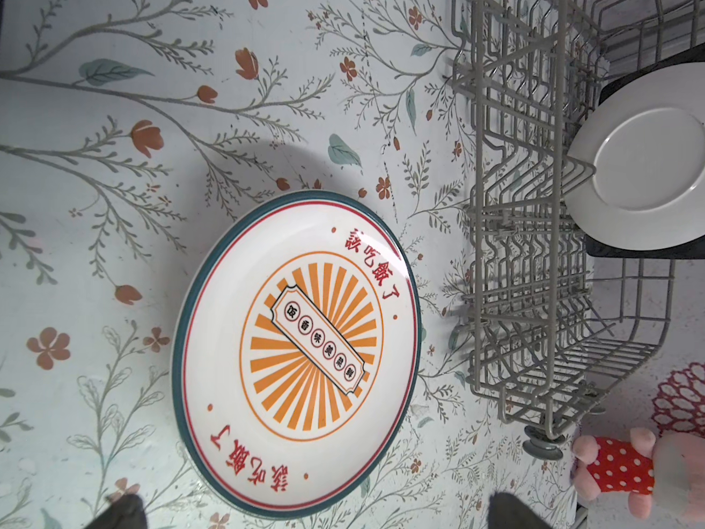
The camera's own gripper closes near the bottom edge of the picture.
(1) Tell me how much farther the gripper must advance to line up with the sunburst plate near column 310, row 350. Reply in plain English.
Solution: Along the tool axis, the sunburst plate sits beyond the tool tip by 0.124 meters.
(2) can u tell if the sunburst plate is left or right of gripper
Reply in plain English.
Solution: Relative to the gripper, the sunburst plate is on the left.
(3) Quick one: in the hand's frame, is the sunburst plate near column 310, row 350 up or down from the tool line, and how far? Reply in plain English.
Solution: The TCP, moving up or down in the gripper frame to center on the sunburst plate near column 310, row 350, needs to go 0.033 meters down.
